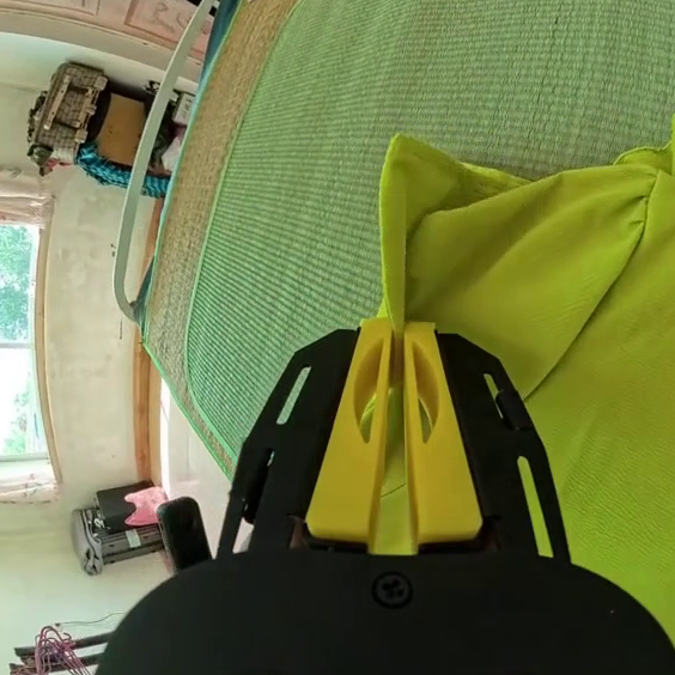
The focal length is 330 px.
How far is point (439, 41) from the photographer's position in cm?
23.6

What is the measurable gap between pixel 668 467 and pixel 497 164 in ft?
0.798

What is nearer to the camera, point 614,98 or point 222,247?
point 614,98

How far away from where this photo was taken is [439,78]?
24.0cm

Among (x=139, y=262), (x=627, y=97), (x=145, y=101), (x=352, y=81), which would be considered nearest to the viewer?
(x=627, y=97)

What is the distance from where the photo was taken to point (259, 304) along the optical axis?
41.7 cm

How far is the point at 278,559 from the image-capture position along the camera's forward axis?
0.168 ft

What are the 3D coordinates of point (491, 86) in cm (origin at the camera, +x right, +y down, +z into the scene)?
(11.8, -20.8, 20.7)

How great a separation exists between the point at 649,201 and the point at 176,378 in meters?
0.708

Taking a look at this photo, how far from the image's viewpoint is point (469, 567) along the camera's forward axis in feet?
0.149

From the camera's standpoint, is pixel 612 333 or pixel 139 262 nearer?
pixel 612 333

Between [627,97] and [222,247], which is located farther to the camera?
[222,247]

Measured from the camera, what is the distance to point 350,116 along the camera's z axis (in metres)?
0.315

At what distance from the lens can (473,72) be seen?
21.7 centimetres

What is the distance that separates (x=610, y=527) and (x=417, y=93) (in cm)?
38.8

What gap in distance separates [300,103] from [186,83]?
201.8 centimetres

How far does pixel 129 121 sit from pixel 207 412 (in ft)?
7.755

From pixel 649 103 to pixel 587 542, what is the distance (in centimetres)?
30.9

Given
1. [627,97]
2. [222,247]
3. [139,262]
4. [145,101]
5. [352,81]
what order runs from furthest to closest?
[139,262] → [145,101] → [222,247] → [352,81] → [627,97]

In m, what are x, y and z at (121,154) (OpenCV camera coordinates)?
(-1.515, -1.197, 1.835)

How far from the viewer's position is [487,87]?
0.210m

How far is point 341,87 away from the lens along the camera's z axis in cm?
32.6

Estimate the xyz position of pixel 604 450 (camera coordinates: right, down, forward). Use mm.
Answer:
(165, 74, 158)
